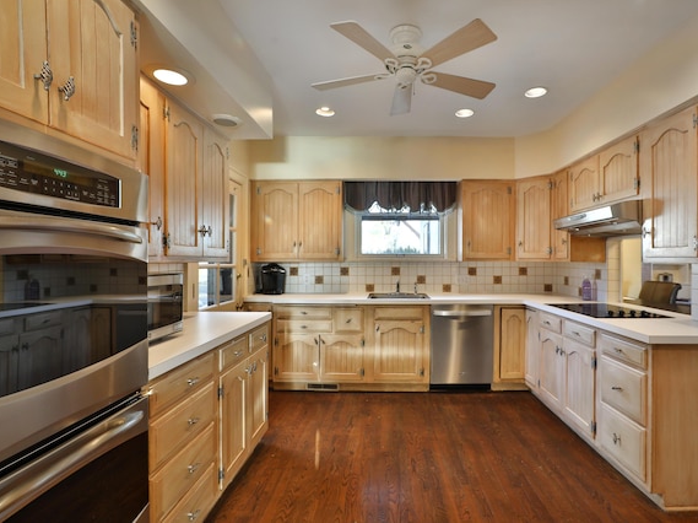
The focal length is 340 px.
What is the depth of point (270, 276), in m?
3.63
